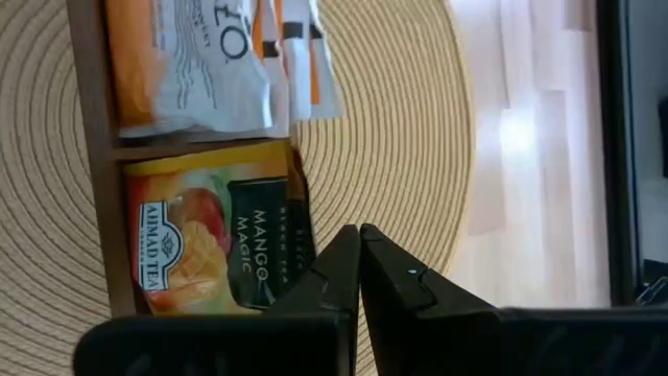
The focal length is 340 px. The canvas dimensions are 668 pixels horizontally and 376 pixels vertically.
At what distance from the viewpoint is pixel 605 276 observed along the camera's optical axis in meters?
0.342

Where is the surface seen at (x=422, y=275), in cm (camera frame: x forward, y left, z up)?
(7.1, -1.9, -1.9)

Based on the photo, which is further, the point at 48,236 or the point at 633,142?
the point at 633,142

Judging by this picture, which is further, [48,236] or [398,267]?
[48,236]

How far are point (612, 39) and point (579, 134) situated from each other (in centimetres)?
9.7

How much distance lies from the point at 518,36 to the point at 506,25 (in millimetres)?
15

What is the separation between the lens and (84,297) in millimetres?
163

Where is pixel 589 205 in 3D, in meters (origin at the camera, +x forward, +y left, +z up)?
(0.328, -0.250, -0.019)

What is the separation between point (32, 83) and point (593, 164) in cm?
43.0

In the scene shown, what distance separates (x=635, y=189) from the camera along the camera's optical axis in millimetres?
326

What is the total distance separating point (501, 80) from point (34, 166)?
308 mm

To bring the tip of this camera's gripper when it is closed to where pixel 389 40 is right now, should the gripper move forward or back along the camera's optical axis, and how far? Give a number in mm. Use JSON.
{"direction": "forward", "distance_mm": 117}

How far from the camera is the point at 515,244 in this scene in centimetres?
29.2

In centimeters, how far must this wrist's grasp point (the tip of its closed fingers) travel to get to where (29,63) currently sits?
17.1

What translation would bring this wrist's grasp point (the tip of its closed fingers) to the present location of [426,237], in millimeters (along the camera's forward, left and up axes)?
(130, -55, -18)

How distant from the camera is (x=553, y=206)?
30.9cm

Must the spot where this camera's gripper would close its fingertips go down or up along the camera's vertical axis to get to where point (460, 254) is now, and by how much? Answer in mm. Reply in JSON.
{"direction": "down", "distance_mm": 35}

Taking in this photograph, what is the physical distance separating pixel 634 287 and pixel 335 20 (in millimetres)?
381

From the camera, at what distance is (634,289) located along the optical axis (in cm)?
33.3

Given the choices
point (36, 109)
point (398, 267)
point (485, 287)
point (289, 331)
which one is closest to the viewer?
point (289, 331)

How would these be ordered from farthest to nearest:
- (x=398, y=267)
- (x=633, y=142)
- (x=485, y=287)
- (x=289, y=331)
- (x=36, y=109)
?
(x=633, y=142)
(x=485, y=287)
(x=36, y=109)
(x=398, y=267)
(x=289, y=331)

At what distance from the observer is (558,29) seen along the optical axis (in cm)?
30.2

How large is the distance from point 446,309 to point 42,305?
18.6 cm

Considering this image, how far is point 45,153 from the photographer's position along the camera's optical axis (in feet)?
0.509

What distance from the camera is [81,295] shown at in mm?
163

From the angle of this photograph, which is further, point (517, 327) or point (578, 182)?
point (578, 182)

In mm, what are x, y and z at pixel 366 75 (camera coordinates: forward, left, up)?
(220, -22, 71)
